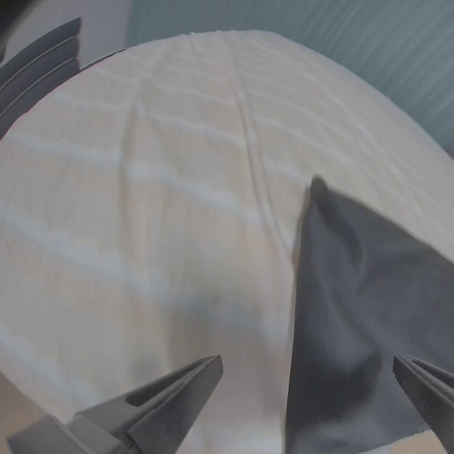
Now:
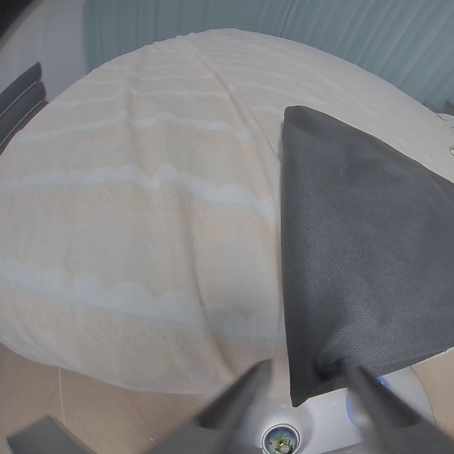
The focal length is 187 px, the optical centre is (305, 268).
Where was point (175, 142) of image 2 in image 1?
[171, 220]
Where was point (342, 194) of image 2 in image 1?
[345, 321]
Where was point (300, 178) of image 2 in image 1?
[304, 304]
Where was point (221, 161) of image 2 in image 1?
[222, 263]
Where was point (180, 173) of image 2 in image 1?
[174, 278]
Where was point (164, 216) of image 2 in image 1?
[157, 339]
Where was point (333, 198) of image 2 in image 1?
[334, 328]
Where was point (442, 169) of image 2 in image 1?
[451, 241]
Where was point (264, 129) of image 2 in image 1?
[277, 207]
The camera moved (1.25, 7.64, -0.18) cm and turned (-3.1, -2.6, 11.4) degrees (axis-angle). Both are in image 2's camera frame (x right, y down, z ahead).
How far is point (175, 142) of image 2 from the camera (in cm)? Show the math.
Same point in image 1: (171, 220)
Lens distortion: too large to triangulate
Depth by eye ~ 10.7 cm
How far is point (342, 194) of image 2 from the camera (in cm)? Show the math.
Same point in image 1: (345, 321)
Lens distortion: small
Without the rotation = (345, 321) rotated by (3.1, 2.6, -11.4) degrees = (362, 301)
Parallax in y = 301 - 194 = 107 px
Pixels from centre = 301 - 268 = 33 px
Depth = (focal length * move down - pixels from centre * move ahead) / parallax = (187 * 7.64 - 33 * (-0.18)) / 107 = (1428.68 - (-5.94)) / 107 = 1434.62 / 107 = 13.4 cm
